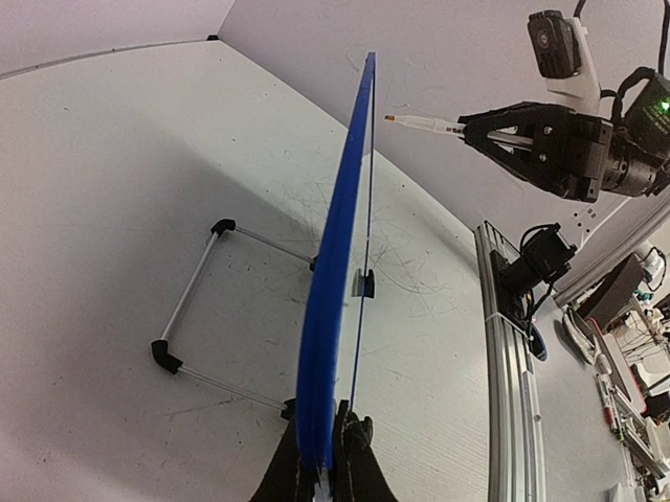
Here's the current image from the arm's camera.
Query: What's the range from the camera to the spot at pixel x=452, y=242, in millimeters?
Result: 627 mm from the camera.
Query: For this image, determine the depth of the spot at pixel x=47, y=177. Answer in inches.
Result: Close to 9.6 in.
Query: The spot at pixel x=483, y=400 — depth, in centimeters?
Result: 37.9 cm or so.
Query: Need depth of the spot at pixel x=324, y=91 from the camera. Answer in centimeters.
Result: Maybe 70.9 cm.
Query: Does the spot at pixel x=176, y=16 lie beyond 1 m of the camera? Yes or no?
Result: No
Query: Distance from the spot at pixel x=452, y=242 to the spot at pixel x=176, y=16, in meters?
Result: Around 0.669 m.
